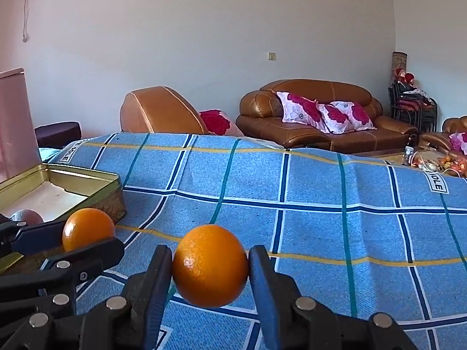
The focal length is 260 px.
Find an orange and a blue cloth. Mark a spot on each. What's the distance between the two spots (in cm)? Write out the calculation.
Orange: at (210, 262), depth ≈ 10.9 cm
Blue cloth: at (366, 238), depth ≈ 25.4 cm
Gap in the image plane ≈ 17.9 cm
Depth gap = 25.4 - 10.9 = 14.5 cm
Distance = √(gap in the image plane² + depth gap²) = √(17.9² + 14.5²) = 23.0 cm
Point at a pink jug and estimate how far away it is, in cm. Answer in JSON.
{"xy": [1, 124], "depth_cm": 35.2}
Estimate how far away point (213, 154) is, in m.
0.385
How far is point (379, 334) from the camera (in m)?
0.057
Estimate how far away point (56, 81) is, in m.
2.046
